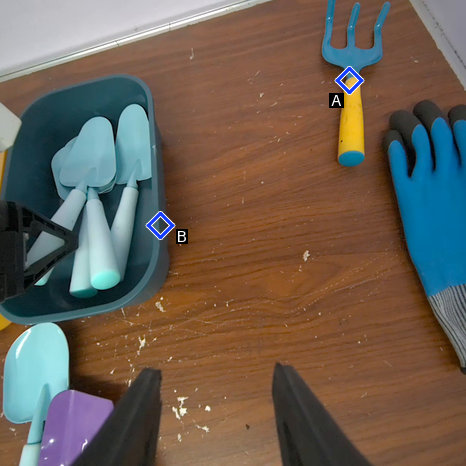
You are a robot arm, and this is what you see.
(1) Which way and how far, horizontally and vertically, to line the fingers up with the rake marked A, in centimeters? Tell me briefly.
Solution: Move 16.7 cm to the right and 10.1 cm up.
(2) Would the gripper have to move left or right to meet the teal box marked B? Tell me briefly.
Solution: The teal box marked B? left.
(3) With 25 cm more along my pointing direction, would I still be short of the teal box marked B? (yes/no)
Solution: no
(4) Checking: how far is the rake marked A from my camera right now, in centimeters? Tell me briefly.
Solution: 31.6 cm.
